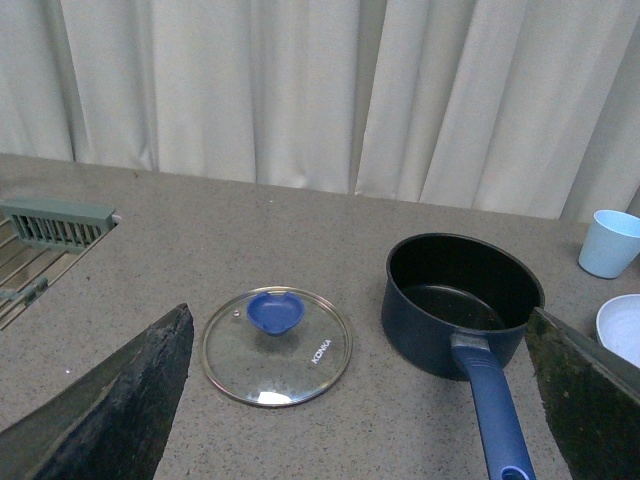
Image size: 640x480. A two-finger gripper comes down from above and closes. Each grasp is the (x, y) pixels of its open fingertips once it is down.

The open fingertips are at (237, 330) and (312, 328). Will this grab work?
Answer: Yes

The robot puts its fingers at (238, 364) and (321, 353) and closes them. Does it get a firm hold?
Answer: No

